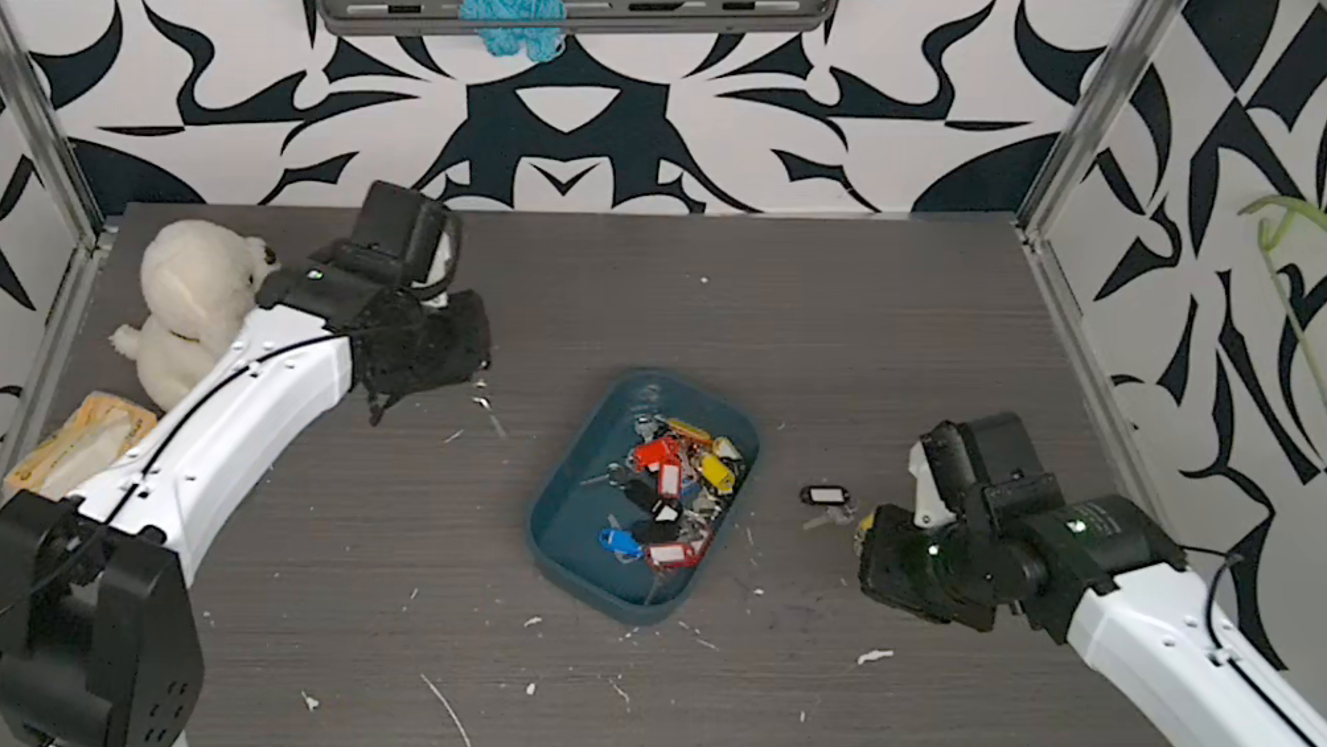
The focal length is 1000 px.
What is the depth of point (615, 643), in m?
0.90
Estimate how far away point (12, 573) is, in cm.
46.7
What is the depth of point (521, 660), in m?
0.89
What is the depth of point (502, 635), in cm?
90.6
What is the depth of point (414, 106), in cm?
113.9
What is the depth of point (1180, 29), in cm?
102.5
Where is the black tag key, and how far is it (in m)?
(834, 503), 0.985 m
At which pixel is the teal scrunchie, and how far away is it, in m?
(513, 15), 0.923 m
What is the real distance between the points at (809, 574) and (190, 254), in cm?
64.6
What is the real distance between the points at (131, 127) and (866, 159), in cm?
86.2
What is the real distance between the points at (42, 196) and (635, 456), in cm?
75.1
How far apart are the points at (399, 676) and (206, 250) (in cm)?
41.8
